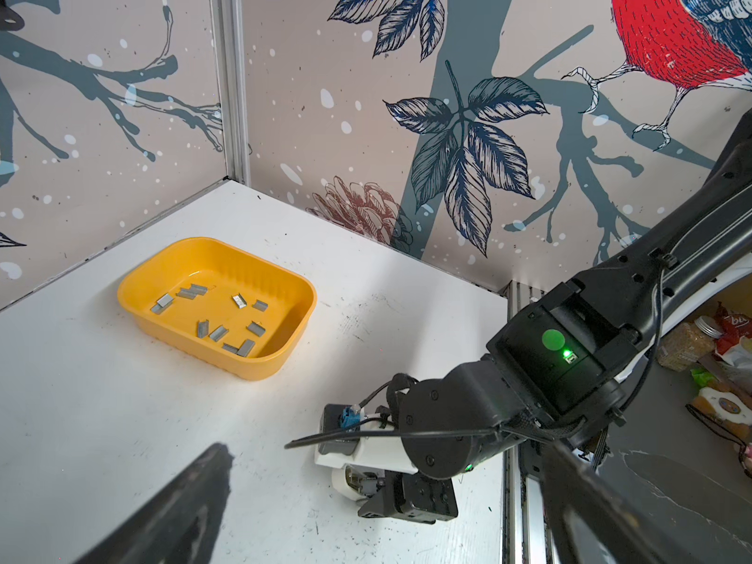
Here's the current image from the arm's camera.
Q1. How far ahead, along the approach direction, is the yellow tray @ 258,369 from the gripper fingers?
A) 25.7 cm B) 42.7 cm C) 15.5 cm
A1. A

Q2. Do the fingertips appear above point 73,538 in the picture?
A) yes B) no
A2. A

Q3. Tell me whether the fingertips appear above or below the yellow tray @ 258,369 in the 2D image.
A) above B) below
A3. B

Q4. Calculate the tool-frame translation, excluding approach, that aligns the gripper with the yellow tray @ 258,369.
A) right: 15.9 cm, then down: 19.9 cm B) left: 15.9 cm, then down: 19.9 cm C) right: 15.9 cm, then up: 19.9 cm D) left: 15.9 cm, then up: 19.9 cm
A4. B

